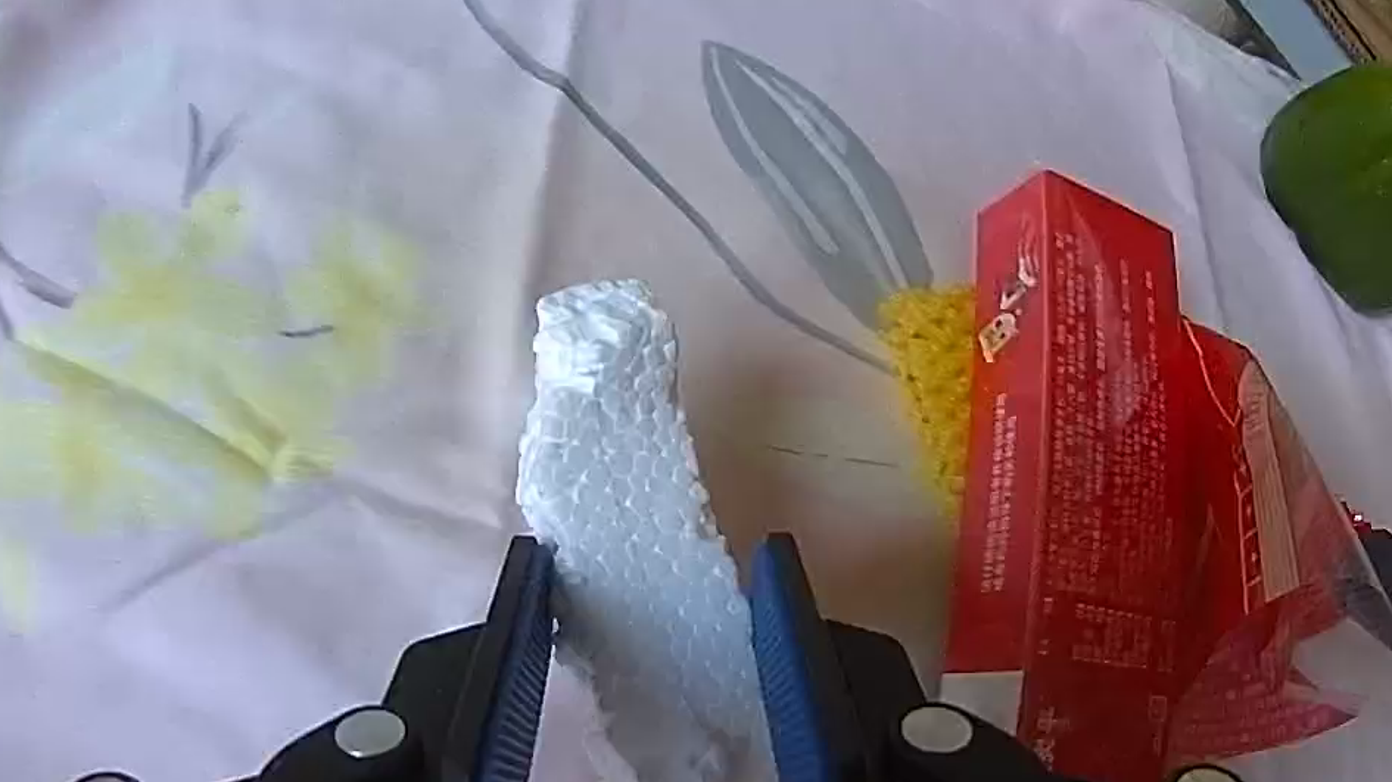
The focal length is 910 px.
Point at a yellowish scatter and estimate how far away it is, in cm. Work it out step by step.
Position in the image: (928, 324)
Edges: (925, 287), (925, 476)
Size in the image = 476 - 287 = 189 px
True size ~ 4.1 cm
Depth = focal length * true size / size in the image = 910 * 4.1 / 189 = 19.7 cm
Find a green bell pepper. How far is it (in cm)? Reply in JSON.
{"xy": [1379, 178], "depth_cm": 23.8}
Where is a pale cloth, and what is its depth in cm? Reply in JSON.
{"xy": [986, 71], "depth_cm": 25.6}
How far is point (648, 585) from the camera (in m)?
0.118
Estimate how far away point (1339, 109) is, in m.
0.248
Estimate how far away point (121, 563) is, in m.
0.127
